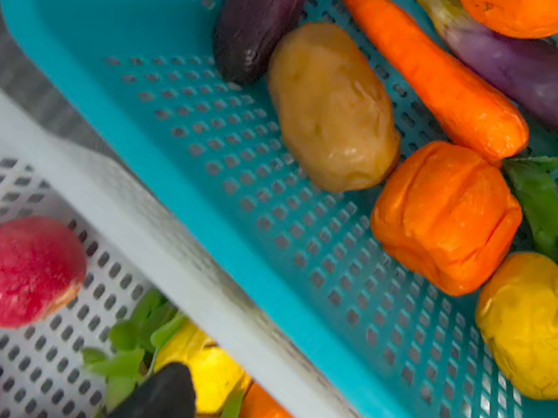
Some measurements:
Point (220,317) lies at roughly 19.5 cm from the camera.
Judging by eye, point (249,65) is 25.1 cm from the camera.
The camera is separated from the yellow fruit near (539,324) by 18.9 cm.
